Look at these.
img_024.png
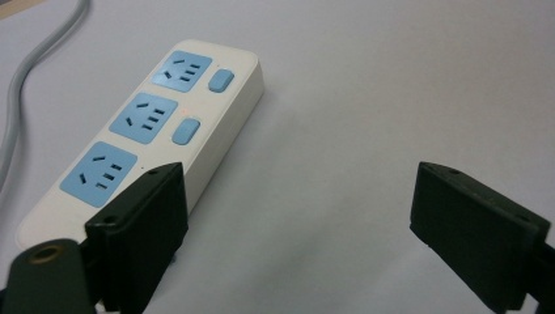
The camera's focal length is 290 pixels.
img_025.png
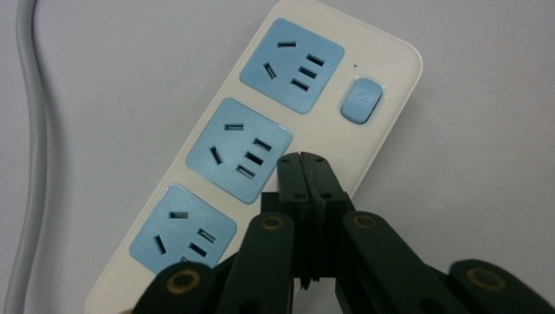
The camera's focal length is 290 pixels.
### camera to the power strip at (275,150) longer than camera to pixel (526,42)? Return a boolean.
false

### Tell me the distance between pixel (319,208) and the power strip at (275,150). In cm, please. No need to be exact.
4cm

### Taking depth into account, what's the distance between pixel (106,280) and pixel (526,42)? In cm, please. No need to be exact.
22cm

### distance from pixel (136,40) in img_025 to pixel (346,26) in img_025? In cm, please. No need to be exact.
12cm

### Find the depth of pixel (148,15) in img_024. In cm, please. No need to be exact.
29cm

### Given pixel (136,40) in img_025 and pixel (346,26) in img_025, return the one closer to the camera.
pixel (346,26) in img_025

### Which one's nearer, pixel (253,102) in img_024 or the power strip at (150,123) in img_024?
the power strip at (150,123) in img_024

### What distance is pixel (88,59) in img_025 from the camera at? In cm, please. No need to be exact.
17cm

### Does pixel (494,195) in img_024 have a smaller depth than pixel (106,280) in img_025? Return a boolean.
true

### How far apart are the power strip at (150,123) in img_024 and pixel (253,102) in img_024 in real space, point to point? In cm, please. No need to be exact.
7cm

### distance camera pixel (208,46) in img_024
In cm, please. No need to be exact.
20cm

